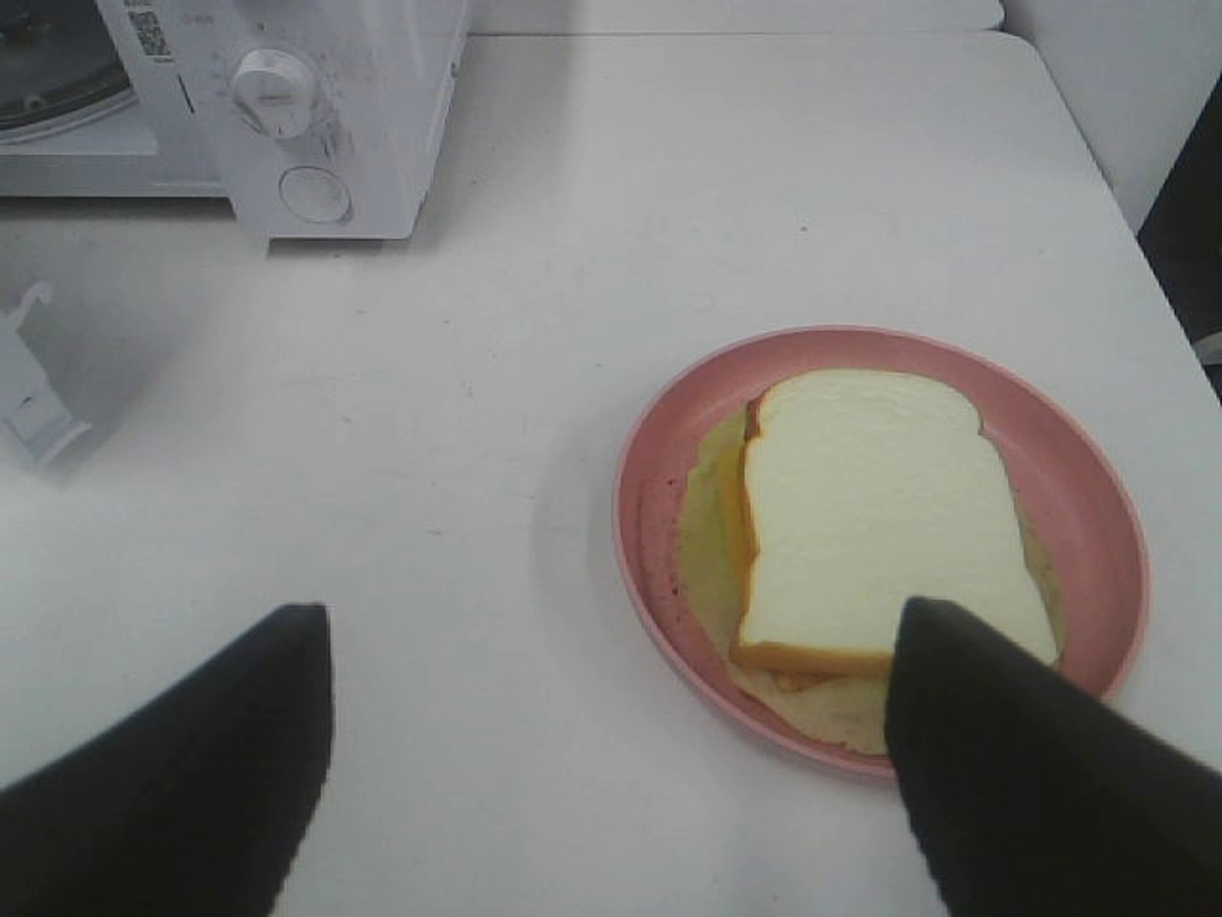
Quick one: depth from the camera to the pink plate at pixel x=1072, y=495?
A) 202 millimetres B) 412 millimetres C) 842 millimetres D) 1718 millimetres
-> B) 412 millimetres
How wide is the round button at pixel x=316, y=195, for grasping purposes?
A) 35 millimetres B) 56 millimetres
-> A) 35 millimetres
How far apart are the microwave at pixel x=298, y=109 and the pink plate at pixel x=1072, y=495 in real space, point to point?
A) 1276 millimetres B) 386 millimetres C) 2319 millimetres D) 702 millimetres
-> B) 386 millimetres
